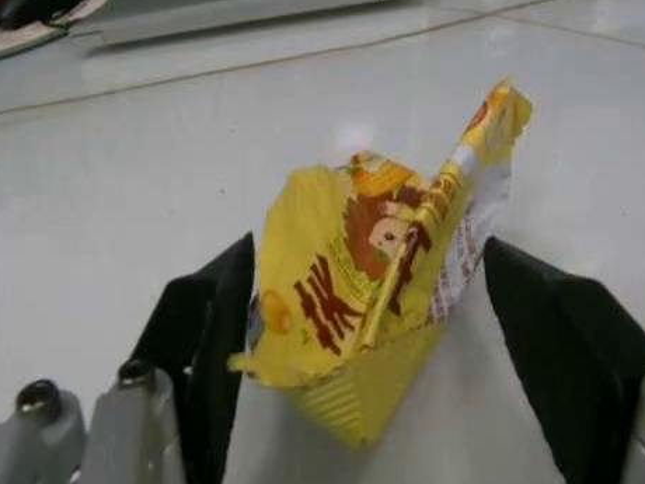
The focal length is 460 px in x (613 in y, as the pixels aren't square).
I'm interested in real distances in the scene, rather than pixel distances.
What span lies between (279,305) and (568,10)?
0.886 feet

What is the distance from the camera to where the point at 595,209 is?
15.8 cm

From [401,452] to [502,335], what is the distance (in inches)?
1.61

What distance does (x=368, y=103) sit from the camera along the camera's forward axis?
0.805 ft

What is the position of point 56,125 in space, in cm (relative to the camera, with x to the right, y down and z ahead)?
(-18.0, -5.9, 31.0)

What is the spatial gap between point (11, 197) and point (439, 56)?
0.815 ft

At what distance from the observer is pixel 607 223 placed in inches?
6.00

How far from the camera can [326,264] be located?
10.7 centimetres

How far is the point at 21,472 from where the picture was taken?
65 millimetres

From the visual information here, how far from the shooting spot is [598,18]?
0.266 metres

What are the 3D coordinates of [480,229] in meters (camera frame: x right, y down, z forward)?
(0.044, -0.003, 0.128)

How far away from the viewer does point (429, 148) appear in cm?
20.4

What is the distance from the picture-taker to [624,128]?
0.617 ft

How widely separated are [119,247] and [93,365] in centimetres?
5.4

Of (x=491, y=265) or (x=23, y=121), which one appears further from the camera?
(x=23, y=121)

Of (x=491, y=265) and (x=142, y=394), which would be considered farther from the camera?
(x=491, y=265)

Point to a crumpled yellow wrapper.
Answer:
[369,284]

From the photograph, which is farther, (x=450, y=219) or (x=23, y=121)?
(x=23, y=121)
